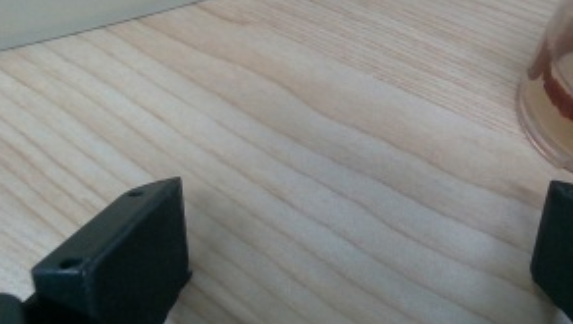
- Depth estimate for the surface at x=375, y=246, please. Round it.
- Depth: 10 cm.
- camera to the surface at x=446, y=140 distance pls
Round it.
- It's 12 cm away.
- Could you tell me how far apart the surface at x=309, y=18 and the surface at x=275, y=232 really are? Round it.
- My estimate is 8 cm.
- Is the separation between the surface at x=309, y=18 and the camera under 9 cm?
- nope
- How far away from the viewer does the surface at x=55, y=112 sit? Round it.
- I'd estimate 13 cm.
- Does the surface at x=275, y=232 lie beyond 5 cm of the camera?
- yep
